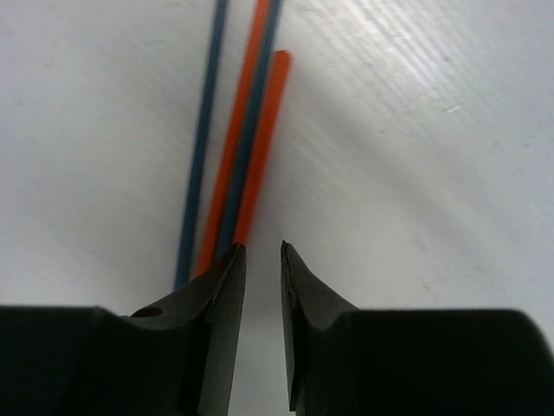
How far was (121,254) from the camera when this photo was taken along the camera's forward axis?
0.17 meters

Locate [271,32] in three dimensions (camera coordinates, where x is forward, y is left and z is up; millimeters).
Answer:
(128, 2, 69)

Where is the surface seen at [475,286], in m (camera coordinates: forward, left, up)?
(0.165, -0.098, -0.036)

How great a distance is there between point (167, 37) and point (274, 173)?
0.07 m

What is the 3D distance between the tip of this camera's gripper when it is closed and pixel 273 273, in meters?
0.03

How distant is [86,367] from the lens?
0.131 feet

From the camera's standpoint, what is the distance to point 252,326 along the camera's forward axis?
7.27 inches

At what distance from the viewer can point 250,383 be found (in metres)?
0.20

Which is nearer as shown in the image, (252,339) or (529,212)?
(529,212)

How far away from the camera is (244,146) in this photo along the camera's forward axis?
14.6cm

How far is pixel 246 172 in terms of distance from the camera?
0.492 ft

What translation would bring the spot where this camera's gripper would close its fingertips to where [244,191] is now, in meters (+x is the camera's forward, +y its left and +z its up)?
(0.004, 0.008, 0.027)

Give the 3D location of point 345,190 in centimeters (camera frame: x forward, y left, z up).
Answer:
(15.1, -3.0, 1.0)

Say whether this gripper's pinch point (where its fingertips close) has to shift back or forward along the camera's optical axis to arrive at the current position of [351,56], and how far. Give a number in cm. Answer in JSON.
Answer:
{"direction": "back", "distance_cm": 2.0}

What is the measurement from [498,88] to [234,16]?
4.16 inches

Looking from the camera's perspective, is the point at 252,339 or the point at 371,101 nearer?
the point at 371,101

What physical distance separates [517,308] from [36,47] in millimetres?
249

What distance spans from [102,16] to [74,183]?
0.242 feet

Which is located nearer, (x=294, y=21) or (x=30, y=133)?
(x=294, y=21)

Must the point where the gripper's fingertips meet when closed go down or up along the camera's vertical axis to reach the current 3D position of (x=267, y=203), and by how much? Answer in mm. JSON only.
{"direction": "up", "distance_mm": 21}

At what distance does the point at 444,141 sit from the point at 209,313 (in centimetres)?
11.5

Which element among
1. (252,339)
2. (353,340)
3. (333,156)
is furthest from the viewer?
(252,339)

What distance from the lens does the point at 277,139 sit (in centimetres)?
14.4

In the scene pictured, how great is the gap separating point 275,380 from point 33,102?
0.19 meters

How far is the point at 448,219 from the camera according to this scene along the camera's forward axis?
153 millimetres

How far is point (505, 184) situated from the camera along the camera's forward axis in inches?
5.70

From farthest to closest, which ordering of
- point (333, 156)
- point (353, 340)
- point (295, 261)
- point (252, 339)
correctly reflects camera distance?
point (252, 339), point (333, 156), point (295, 261), point (353, 340)
